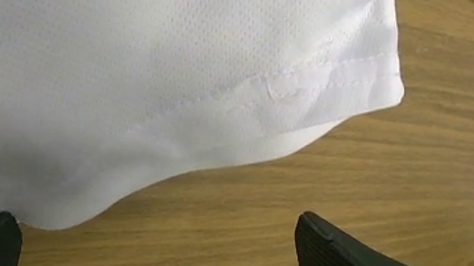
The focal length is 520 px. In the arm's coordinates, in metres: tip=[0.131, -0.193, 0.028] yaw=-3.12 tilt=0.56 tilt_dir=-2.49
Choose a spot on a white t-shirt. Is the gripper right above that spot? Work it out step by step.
White t-shirt: pixel (41, 29)
Where the gripper would land: (127, 193)
Offset right in the image ≈ -0.020 m
Offset up in the image ≈ 0.055 m
Image right, in the arm's axes = (cos(yaw), sin(yaw)) = (cos(-3.12), sin(-3.12)) = (-1.000, -0.022)
Image up, in the arm's axes = (-sin(yaw), cos(yaw)) = (0.022, -1.000)
Move = offset right * image right + offset up * image up = -0.020 * (-1.000, -0.022) + 0.055 * (0.022, -1.000) = (0.021, -0.055) m
Target = tip + move = (0.131, -0.193) + (0.021, -0.055) = (0.152, -0.248) m
Length of the move = sqrt(0.021^2 + (-0.055)^2) = 0.059 m
Lined up (within 0.02 m)? 0.059 >= 0.02, so no
